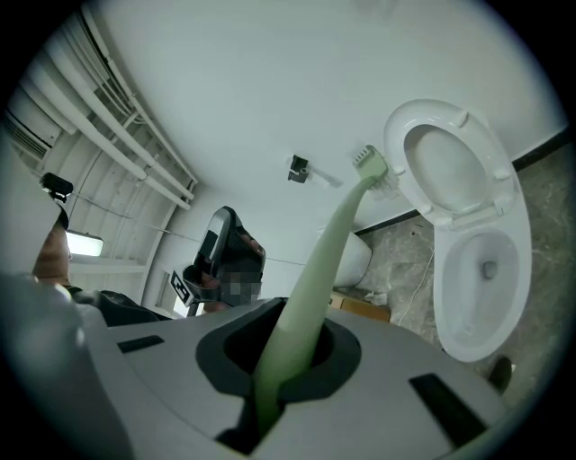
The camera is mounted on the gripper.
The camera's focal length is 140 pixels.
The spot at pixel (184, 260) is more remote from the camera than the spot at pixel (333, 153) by one hundred one centimetres.
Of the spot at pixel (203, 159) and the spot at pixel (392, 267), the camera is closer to the spot at pixel (392, 267).
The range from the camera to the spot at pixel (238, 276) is twenty-one centimetres.
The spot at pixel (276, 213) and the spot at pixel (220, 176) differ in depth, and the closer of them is the spot at pixel (220, 176).
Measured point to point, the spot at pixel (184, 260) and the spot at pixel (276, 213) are one hundred sixty-one centimetres apart.
